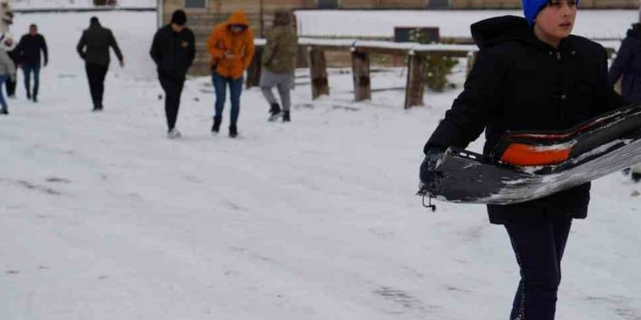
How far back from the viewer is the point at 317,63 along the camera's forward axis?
792 inches

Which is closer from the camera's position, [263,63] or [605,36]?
[263,63]

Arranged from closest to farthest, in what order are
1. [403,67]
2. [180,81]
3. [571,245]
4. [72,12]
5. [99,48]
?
[571,245]
[180,81]
[99,48]
[403,67]
[72,12]

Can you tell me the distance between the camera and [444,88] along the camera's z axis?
20.8m

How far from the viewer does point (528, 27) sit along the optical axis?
5.08 metres

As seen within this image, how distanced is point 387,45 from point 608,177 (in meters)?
7.96

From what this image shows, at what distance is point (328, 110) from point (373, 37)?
15349 millimetres

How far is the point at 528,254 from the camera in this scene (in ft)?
16.5

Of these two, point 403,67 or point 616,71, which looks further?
point 403,67

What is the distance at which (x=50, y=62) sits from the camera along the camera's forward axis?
113 feet

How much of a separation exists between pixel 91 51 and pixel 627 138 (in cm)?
1645

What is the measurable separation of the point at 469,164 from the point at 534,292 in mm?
647

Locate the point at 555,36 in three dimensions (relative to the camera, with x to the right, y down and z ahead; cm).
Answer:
(99, -52, 499)

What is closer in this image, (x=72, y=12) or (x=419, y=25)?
(x=419, y=25)

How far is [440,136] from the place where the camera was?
5.00m

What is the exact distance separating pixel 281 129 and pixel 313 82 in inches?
150

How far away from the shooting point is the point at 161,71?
1623 cm

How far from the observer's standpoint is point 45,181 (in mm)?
12118

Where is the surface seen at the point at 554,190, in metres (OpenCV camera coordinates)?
(0.97, 0.13, 4.92)

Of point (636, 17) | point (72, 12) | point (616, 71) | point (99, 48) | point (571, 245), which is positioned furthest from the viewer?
point (72, 12)

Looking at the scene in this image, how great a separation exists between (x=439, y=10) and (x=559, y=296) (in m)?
29.2

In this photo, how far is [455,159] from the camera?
4.92 metres

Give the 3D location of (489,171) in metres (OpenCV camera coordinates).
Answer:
(0.69, 0.05, 4.88)
